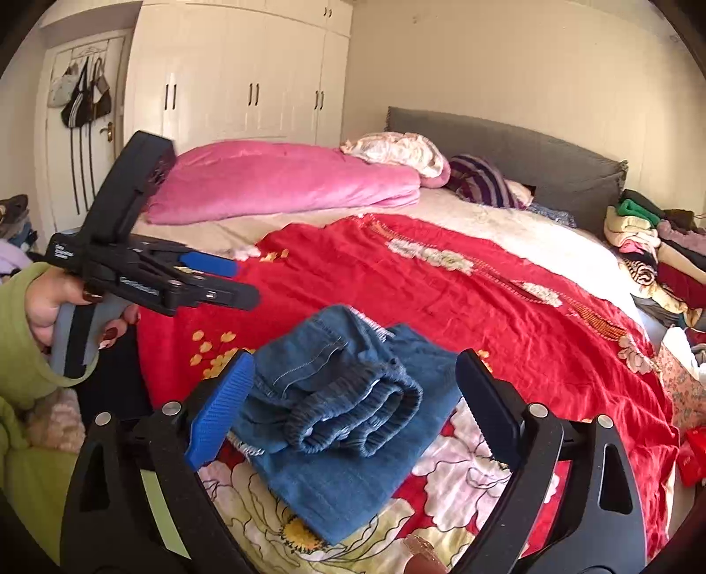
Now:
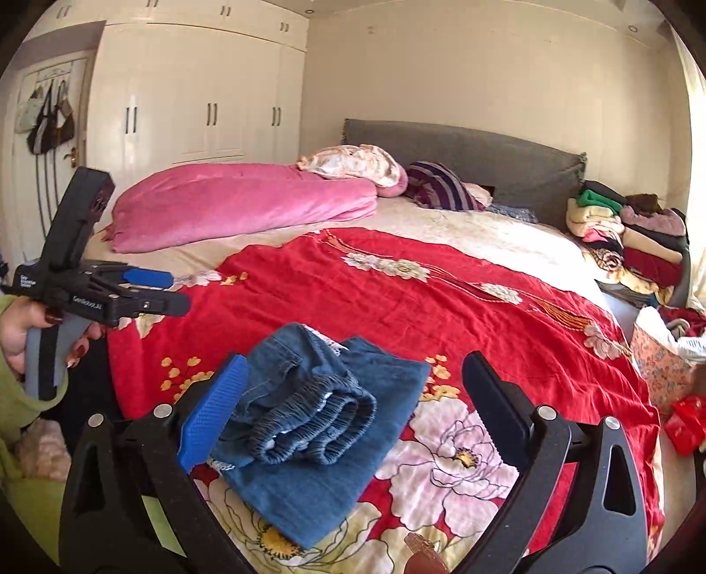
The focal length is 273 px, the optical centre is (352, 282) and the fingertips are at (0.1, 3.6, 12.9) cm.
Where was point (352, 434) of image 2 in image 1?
[394, 425]
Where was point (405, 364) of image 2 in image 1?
[450, 356]
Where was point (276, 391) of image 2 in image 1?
[319, 375]
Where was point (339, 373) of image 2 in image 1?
[385, 360]
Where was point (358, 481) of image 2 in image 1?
[394, 476]
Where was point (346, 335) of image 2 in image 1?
[390, 321]
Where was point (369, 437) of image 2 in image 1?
[409, 430]
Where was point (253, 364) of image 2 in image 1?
[294, 344]
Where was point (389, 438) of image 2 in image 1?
[429, 433]
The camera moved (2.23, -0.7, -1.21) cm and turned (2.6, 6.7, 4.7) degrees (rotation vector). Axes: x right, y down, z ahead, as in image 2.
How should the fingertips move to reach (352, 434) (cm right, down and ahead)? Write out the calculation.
Same point in image 1: (394, 425)
Lens distortion: too large to triangulate
Depth ~ 22.1 cm
Right of the camera ~ 0.0 cm
Down from the camera ~ 13.9 cm
From the fingertips = (right, down, depth) - fingertips = (0.0, 13.9, 22.1) - (0.1, 3.6, 12.9) = (-0.1, 10.3, 9.2) cm
Between the fingers? no
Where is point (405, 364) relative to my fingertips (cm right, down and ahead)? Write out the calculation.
Same point in image 1: (450, 356)
Lens distortion: too large to triangulate
Depth ~ 29.3 cm
Right of the camera ~ 6.0 cm
Down from the camera ~ 9.2 cm
From the fingertips = (right, down, depth) - fingertips = (6.0, 9.2, 29.3) - (0.1, 3.6, 12.9) = (5.9, 5.6, 16.4) cm
Between the fingers? no
